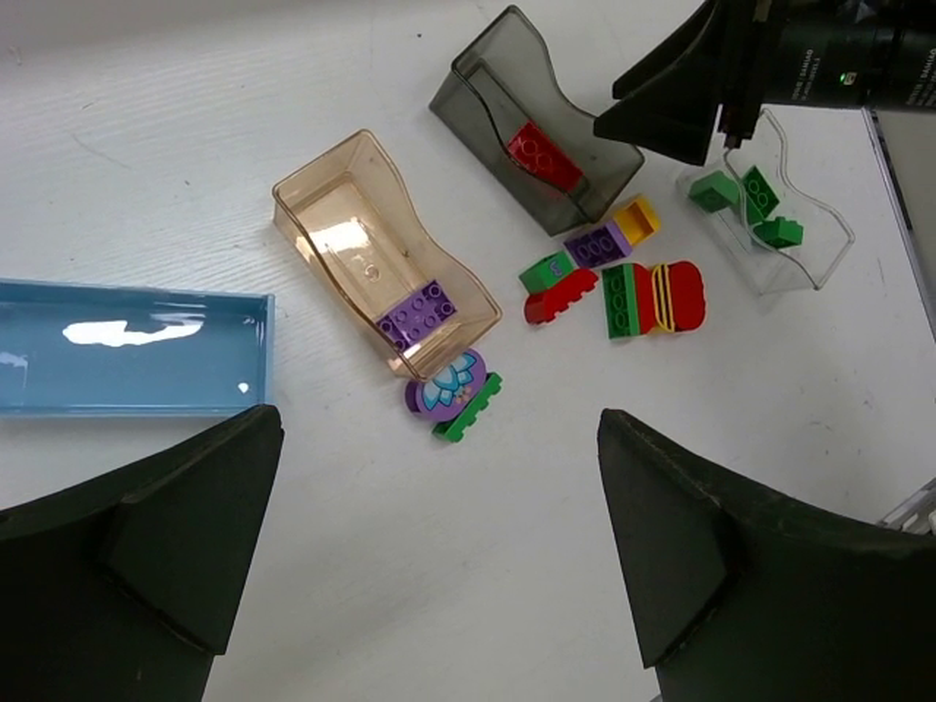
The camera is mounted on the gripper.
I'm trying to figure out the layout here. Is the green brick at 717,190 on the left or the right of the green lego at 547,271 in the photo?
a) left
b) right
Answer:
b
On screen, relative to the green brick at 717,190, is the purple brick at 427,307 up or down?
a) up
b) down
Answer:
b
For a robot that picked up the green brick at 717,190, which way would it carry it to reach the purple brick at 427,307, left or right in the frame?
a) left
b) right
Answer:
a
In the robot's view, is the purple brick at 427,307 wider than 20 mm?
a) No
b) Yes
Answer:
b
